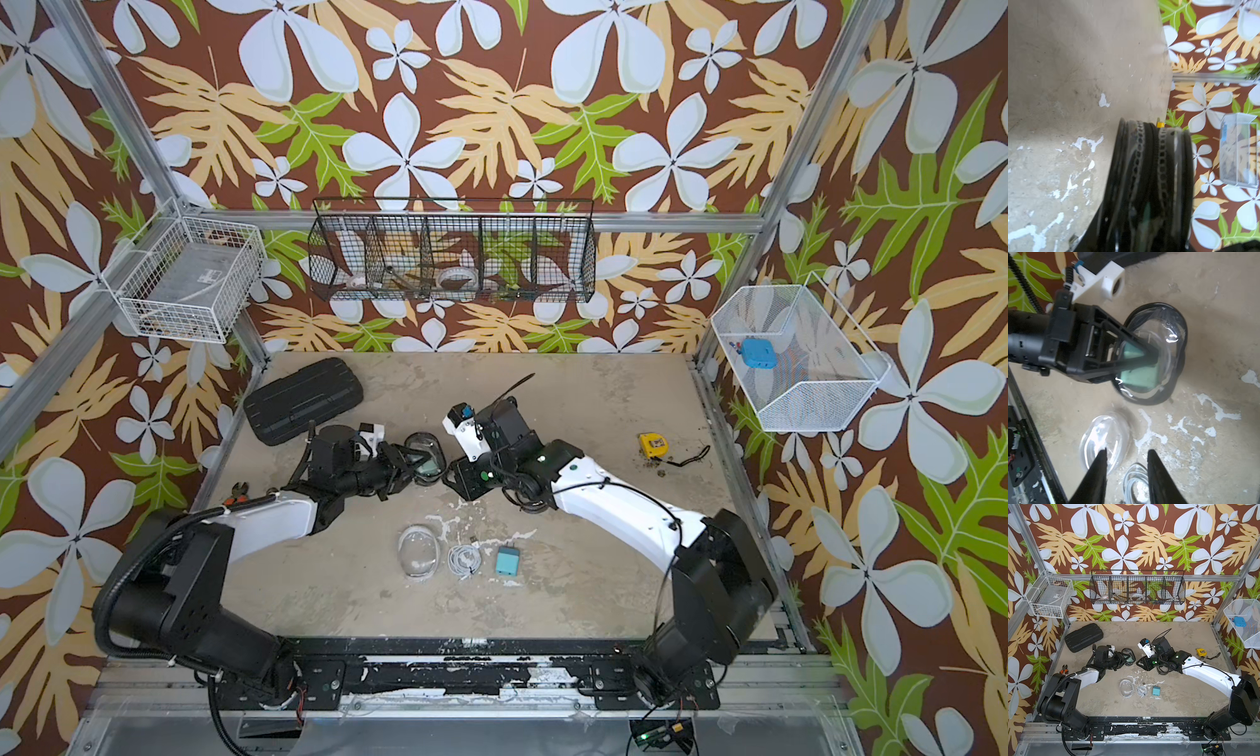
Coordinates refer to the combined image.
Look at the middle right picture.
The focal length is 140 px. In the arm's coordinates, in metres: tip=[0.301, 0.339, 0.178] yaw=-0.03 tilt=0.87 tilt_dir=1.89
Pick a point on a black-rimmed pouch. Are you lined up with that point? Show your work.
Black-rimmed pouch: pixel (1167, 351)
Going straight down, the gripper lands at: (1163, 442)
Gap right in the picture ≈ 0.030 m
Gap up in the picture ≈ 0.093 m
Picture right, in the arm's axes = (cos(yaw), sin(yaw)) = (cos(-0.03), sin(-0.03)) = (1.000, -0.030)
Picture up, in the arm's axes = (-sin(yaw), cos(yaw)) = (0.030, 1.000)
Move = gap right × picture right + gap up × picture up = 0.030 × (1.000, -0.030) + 0.093 × (0.030, 1.000) = (0.033, 0.092) m
Goal = tip + move = (0.301, 0.339) + (0.033, 0.092) = (0.334, 0.431) m
Distance to move = √(0.033² + 0.092²) = 0.098 m
Lined up (within 0.02 m)? 0.098 ≥ 0.02, so no
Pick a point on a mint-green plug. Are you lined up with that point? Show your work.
Mint-green plug: pixel (1141, 376)
Going straight down, the gripper lands at: (1163, 442)
Gap right in the picture ≈ 0.000 m
Gap up in the picture ≈ 0.069 m
Picture right, in the arm's axes = (cos(yaw), sin(yaw)) = (cos(-0.03), sin(-0.03)) = (1.000, -0.030)
Picture up, in the arm's axes = (-sin(yaw), cos(yaw)) = (0.030, 1.000)
Move = gap right × picture right + gap up × picture up = 0.000 × (1.000, -0.030) + 0.069 × (0.030, 1.000) = (0.002, 0.069) m
Goal = tip + move = (0.301, 0.339) + (0.002, 0.069) = (0.303, 0.408) m
Distance to move = √(0.002² + 0.069²) = 0.069 m
Lined up (within 0.02 m)? 0.069 ≥ 0.02, so no
